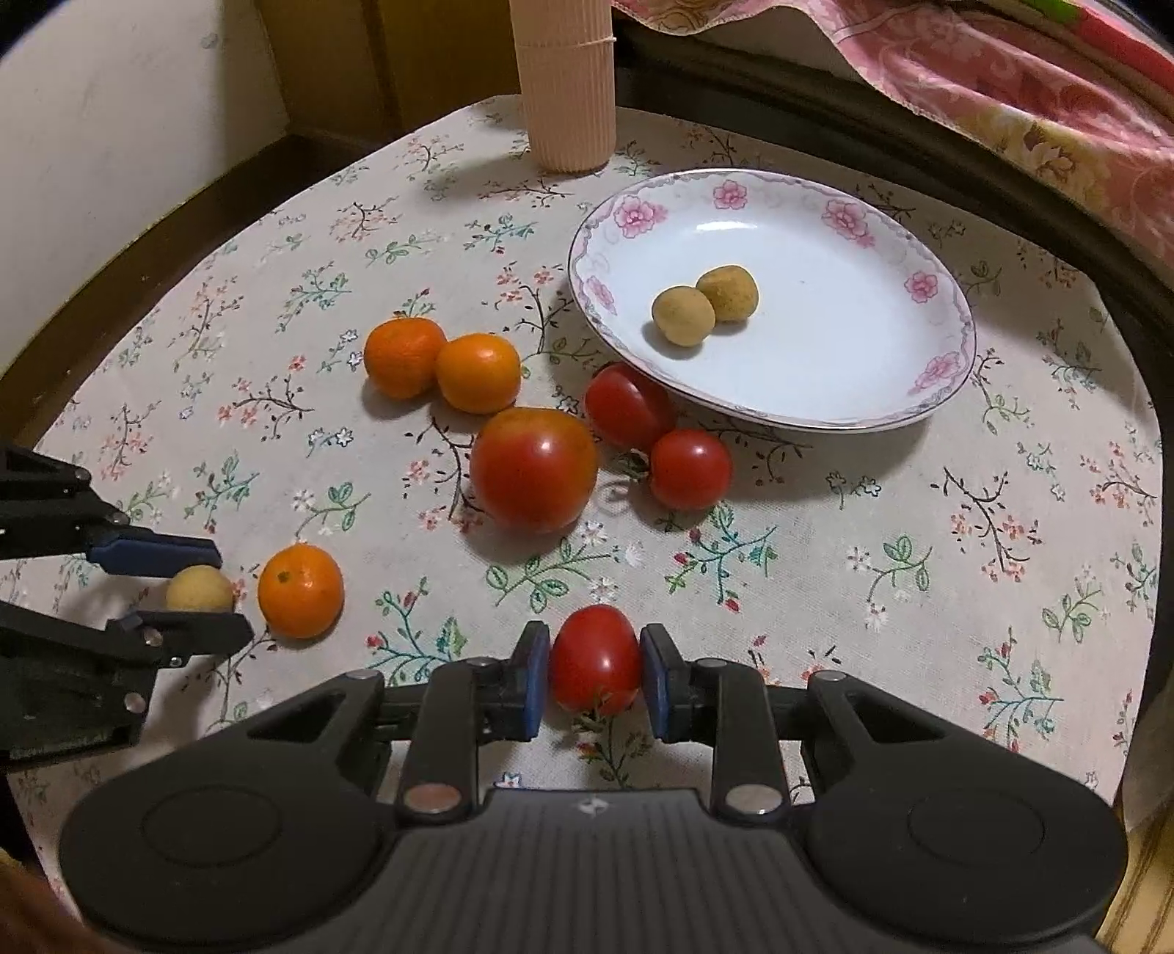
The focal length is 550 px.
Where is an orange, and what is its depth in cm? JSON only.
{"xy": [299, 591], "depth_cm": 16.1}
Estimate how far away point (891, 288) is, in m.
0.23
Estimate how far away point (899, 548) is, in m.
0.18
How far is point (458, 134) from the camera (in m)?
0.35
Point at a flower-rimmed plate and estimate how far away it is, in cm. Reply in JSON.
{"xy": [858, 336], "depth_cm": 22.0}
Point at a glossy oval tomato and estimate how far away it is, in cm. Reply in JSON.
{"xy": [532, 461], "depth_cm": 16.5}
